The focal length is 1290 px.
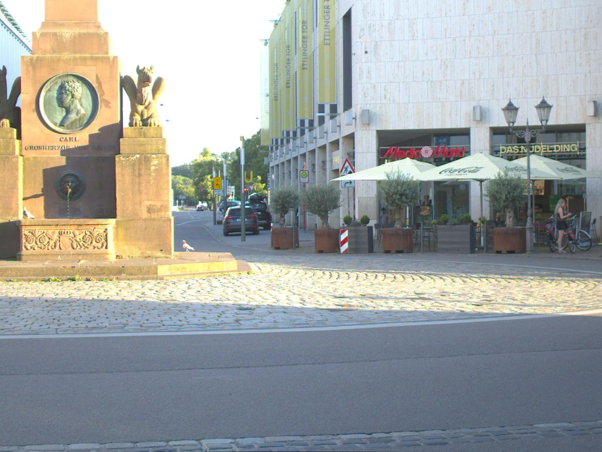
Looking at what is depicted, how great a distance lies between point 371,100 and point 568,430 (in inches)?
1643

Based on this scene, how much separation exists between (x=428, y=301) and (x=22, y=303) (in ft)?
18.1

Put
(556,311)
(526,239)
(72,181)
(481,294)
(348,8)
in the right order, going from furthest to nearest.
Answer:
(348,8)
(526,239)
(72,181)
(481,294)
(556,311)

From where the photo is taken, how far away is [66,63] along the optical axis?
23.0m

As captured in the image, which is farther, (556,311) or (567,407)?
(556,311)

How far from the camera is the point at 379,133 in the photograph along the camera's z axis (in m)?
49.9

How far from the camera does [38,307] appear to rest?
54.5 ft

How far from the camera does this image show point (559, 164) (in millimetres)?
43316

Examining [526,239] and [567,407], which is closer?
[567,407]

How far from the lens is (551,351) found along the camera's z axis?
1284cm

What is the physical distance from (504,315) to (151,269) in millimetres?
6841

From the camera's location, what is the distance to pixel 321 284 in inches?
826

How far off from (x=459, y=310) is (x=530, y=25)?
107ft

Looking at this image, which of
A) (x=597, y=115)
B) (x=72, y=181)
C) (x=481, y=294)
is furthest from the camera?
(x=597, y=115)

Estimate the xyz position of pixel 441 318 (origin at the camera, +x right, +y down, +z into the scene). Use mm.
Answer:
(1720, 1122, 15774)

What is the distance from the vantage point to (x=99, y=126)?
75.7 feet

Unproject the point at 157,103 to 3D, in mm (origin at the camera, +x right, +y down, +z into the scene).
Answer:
(-2625, -2220, 23563)

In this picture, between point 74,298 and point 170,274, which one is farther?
point 170,274

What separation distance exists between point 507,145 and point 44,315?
34.9 metres

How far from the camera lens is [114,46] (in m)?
23.2

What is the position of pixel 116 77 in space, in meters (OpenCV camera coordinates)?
(-3.32, -2.64, 23.08)

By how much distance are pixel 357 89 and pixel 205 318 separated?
1556 inches

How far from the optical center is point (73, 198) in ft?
75.4
